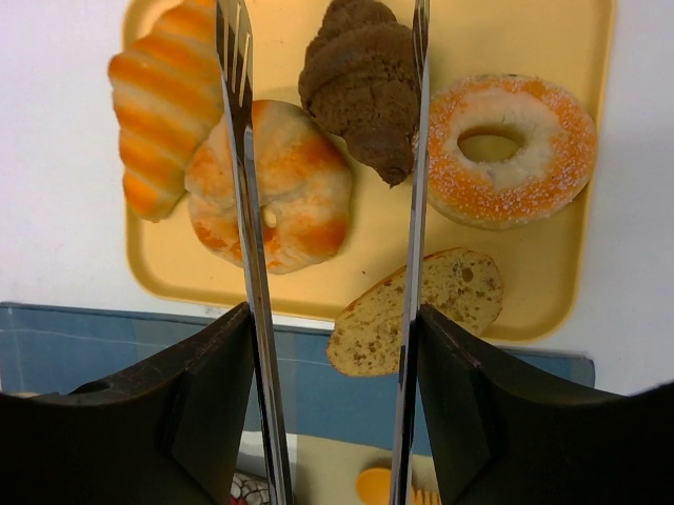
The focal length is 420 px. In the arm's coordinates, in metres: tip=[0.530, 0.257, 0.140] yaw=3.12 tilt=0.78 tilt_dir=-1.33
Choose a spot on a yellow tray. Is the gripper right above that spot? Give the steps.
Yellow tray: pixel (558, 274)
Spot straight below the gripper: (384, 261)
Offset right in the picture: about 0.104 m
Offset up in the picture: about -0.005 m
Picture right, in the arm's axes = (cos(yaw), sin(yaw)) = (cos(3.12), sin(3.12)) = (-1.000, 0.022)
Picture up, in the arm's axes = (-sin(yaw), cos(yaw)) = (-0.022, -1.000)
Move = offset right * picture right + offset up * picture up = 0.104 * (-1.000, 0.022) + (-0.005) * (-0.022, -1.000) = (-0.104, 0.007) m
Target = tip + move = (0.530, 0.257) + (-0.104, 0.007) = (0.426, 0.264) m
Distance to move = sqrt((-0.104)^2 + 0.007^2) = 0.104 m
Lined up (within 0.02 m)? 0.104 >= 0.02, so no
